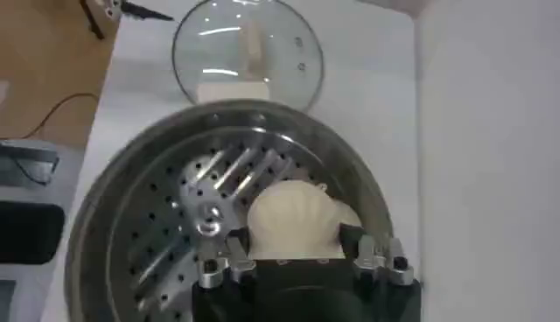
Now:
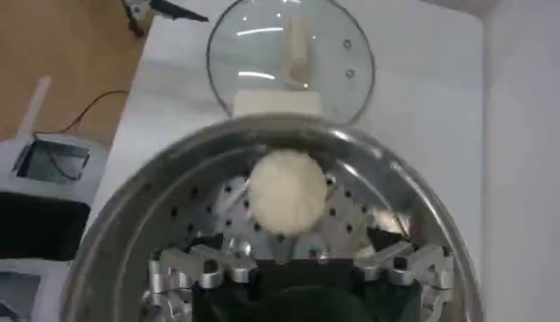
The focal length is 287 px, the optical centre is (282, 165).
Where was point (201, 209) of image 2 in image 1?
[176, 183]
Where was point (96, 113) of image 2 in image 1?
[62, 116]
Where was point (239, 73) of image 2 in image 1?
[204, 71]
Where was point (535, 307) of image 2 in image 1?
[455, 249]
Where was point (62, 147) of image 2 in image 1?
[29, 152]
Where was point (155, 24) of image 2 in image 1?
[121, 24]
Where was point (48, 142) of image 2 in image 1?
[13, 147]
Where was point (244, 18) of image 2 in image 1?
[206, 19]
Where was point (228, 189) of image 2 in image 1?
[198, 165]
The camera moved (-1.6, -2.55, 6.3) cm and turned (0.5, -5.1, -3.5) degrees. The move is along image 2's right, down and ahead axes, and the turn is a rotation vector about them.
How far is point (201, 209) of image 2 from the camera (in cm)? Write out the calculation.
Same point in image 1: (176, 183)
Lens distortion: small
With the camera's turn undone = (176, 183) rotated by (-0.5, 5.1, 3.5) degrees = (203, 179)
Disparity in y = 179 - 209 = -30 px
Pixels from centre = 179 - 165 = 14 px
Depth = (focal length * move down - pixels from centre * move ahead) / disparity = (287 * (-2.55) - 14 * 6.3) / (-30) = (-731.85 - 88.2) / (-30) = -820.05 / (-30) = 27.3 cm
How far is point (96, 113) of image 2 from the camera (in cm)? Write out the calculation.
Same point in image 1: (62, 116)
Lens distortion: small
With the camera's turn undone = (62, 116) rotated by (-0.5, 5.1, 3.5) degrees = (103, 110)
Disparity in x = 103 - 96 = 7 px, too small to triangulate
Estimated depth ≈ 113.6 cm
